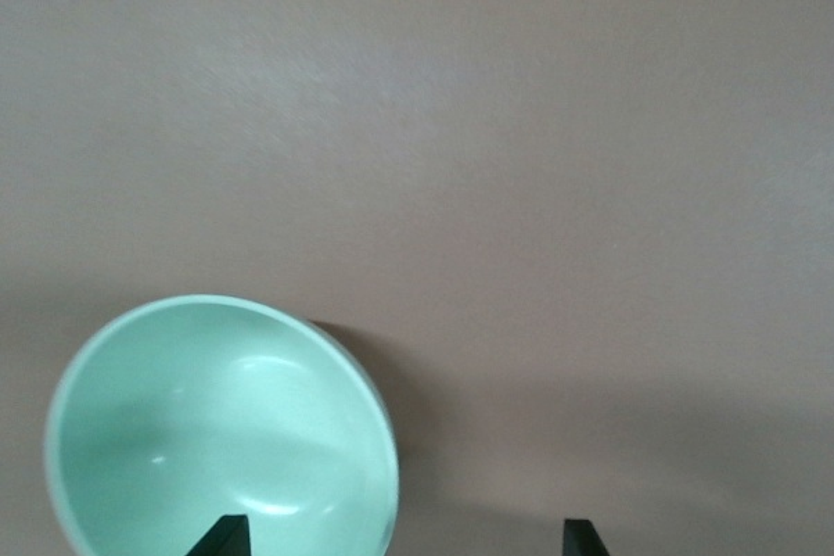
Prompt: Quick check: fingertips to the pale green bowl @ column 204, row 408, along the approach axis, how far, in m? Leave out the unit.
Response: 0.083

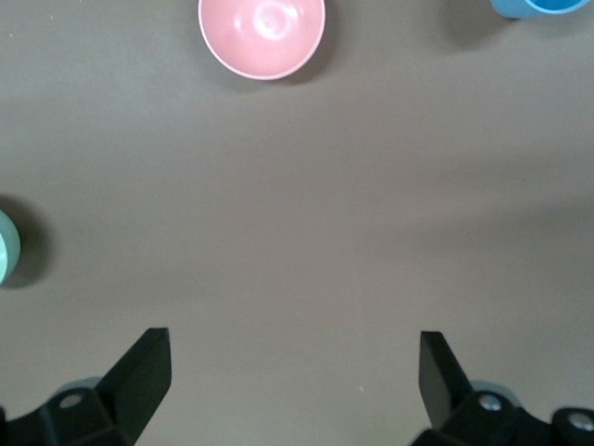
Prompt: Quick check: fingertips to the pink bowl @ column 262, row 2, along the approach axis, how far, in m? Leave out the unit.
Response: 0.349

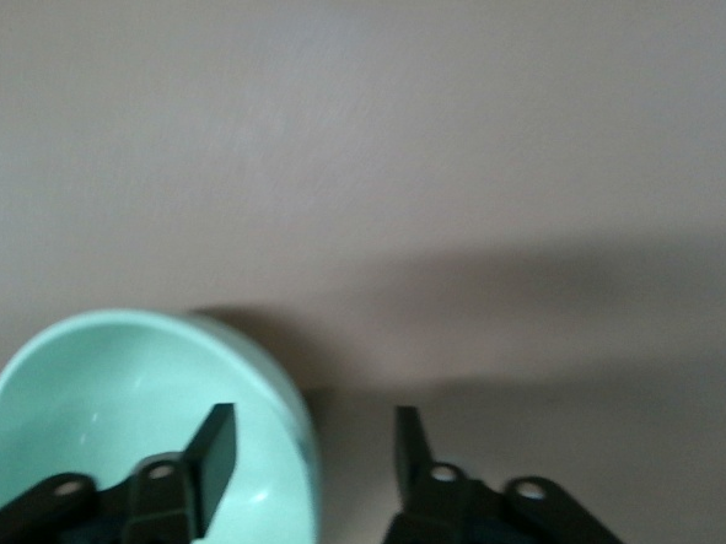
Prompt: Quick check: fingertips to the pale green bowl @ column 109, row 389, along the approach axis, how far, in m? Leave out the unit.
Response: 0.046

